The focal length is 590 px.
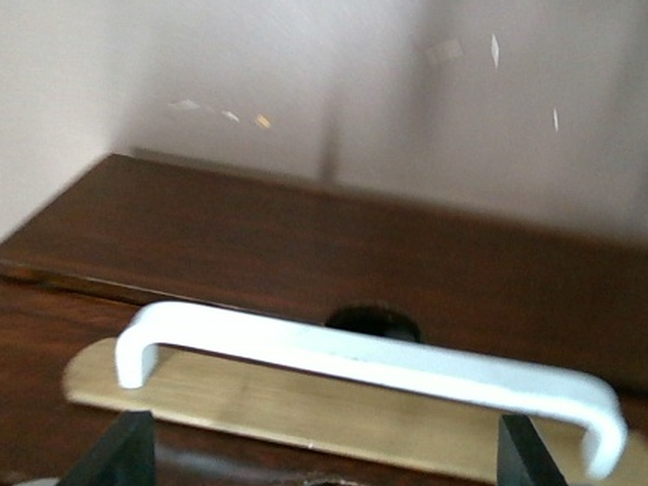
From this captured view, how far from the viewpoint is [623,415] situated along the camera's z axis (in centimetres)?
20.4

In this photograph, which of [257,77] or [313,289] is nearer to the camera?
[313,289]

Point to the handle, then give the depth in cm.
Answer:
(373, 358), 18.0 cm

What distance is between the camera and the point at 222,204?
303mm

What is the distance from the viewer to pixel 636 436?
19.5 centimetres

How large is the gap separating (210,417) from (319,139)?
0.543 feet

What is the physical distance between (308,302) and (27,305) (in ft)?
0.357

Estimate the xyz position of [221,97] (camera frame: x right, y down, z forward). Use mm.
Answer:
(-54, -78, 310)

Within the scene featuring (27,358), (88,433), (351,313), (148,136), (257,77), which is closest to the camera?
(88,433)

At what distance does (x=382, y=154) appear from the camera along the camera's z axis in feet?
1.020

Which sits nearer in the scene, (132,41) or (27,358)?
(27,358)

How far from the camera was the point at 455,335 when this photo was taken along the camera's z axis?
0.761ft

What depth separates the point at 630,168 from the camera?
0.287m

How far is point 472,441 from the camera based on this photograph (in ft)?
0.633

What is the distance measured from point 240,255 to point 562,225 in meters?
0.175

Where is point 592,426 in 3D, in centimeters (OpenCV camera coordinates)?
(8.2, 5.6, 17.6)

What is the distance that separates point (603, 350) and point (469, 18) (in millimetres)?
158

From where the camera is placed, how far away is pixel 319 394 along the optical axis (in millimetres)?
205
